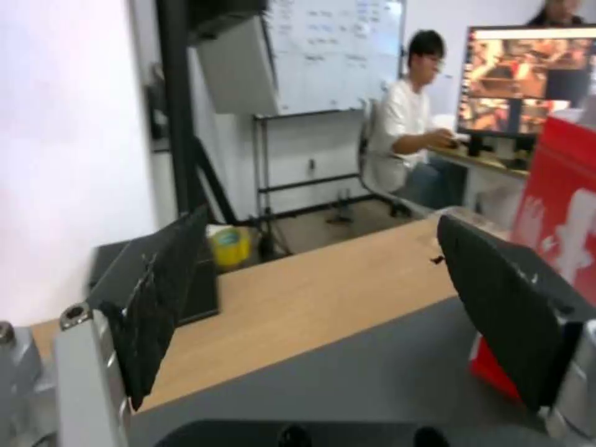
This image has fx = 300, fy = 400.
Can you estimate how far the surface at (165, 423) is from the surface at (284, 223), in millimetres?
2787 mm
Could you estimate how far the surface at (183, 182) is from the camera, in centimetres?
71.1 cm
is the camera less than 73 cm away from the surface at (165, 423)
yes
